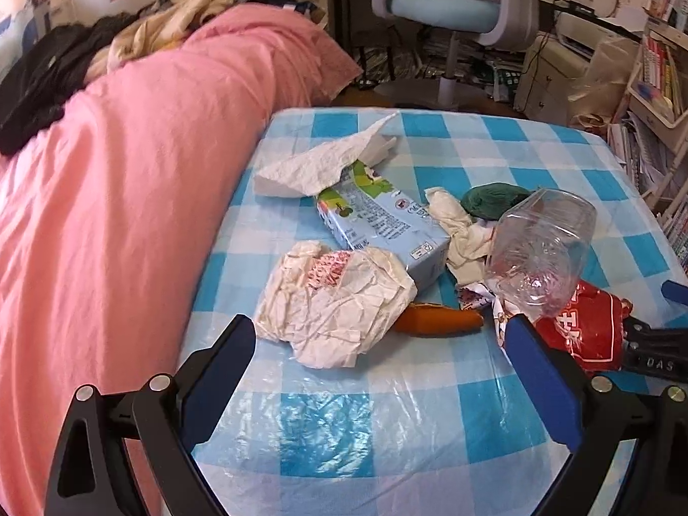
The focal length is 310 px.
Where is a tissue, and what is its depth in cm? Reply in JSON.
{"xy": [320, 165], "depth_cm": 24.9}
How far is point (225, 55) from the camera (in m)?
0.410
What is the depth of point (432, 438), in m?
0.156
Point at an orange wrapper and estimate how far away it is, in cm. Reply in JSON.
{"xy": [439, 320], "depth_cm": 19.7}
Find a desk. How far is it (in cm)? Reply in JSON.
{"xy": [481, 417], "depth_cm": 16.4}
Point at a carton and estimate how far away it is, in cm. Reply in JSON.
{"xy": [386, 226], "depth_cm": 21.9}
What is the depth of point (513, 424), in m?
0.159
